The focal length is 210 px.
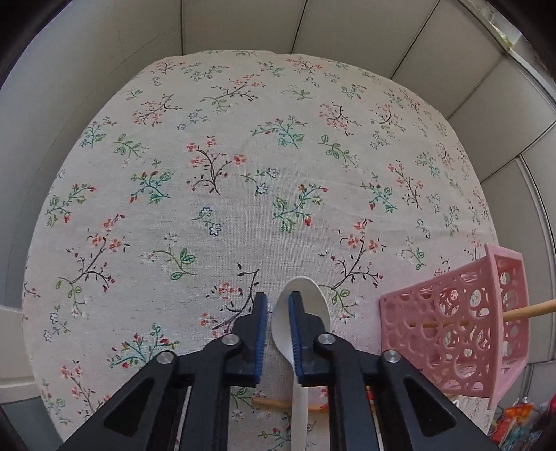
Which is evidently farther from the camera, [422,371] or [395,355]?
[422,371]

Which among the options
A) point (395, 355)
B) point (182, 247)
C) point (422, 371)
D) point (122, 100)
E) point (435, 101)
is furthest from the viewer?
point (435, 101)

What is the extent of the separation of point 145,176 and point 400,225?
0.230 metres

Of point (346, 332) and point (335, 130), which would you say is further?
point (335, 130)

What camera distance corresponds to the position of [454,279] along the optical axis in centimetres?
8.5

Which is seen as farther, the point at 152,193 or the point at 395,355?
the point at 152,193

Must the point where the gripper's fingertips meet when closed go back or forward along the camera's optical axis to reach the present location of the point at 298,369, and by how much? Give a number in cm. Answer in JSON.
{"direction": "back", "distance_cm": 6.4}

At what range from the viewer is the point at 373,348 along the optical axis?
0.137 metres

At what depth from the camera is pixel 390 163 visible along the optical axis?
20.3cm

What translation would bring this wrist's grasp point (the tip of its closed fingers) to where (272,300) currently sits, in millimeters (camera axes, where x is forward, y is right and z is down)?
(6, -4, 2)

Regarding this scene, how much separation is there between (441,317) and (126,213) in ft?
0.721

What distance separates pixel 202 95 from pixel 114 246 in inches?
7.04

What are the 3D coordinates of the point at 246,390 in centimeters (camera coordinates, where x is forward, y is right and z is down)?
(11.3, -2.1, 9.3)

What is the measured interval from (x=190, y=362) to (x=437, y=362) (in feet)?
0.407

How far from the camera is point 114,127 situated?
14.5cm

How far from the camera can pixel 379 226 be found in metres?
0.174

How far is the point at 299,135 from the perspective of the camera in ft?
0.611

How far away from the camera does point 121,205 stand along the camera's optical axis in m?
0.132

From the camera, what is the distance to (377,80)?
25.4 centimetres

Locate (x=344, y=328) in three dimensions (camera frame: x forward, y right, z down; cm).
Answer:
(13.9, 4.6, 6.0)

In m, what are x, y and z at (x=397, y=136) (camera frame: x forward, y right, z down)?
(0.221, 0.152, -0.138)

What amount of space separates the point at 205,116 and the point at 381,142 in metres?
0.194

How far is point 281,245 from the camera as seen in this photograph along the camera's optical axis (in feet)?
0.492

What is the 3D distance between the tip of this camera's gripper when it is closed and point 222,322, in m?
0.039

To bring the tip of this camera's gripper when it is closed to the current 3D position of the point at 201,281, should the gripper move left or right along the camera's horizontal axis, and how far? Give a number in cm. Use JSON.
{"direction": "left", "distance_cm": 5.0}

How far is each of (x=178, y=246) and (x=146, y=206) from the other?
4.3cm

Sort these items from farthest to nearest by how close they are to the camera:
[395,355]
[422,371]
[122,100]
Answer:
[122,100] > [422,371] > [395,355]
